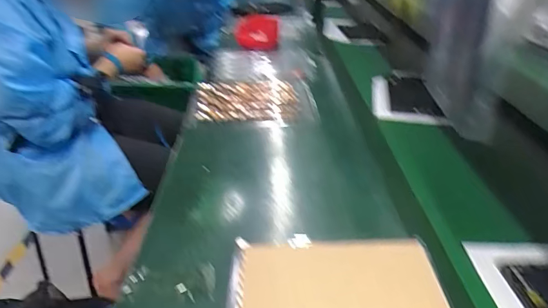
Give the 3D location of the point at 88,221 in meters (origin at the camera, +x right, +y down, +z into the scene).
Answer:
(-0.469, 0.171, 0.987)

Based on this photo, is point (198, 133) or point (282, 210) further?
point (198, 133)

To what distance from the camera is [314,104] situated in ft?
2.790

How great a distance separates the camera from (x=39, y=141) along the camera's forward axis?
2.856 ft

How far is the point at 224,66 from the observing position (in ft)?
3.845

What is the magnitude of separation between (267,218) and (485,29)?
352 millimetres

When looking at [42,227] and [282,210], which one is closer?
[282,210]

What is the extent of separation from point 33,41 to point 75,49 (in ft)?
0.590

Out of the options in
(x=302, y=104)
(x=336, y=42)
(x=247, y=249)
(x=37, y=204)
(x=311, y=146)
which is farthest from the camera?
(x=336, y=42)

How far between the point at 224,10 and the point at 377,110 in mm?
1486

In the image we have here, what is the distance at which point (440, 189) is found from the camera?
0.652 metres

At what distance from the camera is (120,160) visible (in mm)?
979

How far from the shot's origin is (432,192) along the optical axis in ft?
2.144

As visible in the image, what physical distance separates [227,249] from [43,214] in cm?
68.3

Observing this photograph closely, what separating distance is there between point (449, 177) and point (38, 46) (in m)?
0.870

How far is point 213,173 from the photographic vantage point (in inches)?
26.28

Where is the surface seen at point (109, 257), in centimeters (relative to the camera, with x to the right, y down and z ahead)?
(-63.8, 40.1, 151.6)

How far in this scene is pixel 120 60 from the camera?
1.105 m

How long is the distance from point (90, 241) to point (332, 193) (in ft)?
3.911

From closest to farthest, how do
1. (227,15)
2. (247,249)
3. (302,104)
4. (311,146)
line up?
(247,249) < (311,146) < (302,104) < (227,15)

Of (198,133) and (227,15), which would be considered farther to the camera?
(227,15)

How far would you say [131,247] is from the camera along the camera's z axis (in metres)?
1.517

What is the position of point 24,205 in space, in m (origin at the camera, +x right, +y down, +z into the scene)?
(-0.608, 0.125, 0.955)
